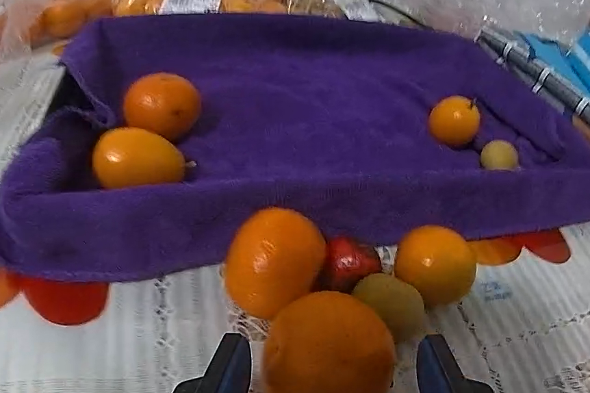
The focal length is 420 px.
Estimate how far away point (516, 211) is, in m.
0.208
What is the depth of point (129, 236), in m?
0.140
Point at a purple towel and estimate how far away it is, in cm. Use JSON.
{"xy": [312, 121], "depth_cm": 25.0}
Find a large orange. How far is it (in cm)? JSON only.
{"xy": [327, 368], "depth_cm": 11.0}
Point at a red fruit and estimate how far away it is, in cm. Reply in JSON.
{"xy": [68, 304], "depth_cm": 13.9}
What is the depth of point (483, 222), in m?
0.204
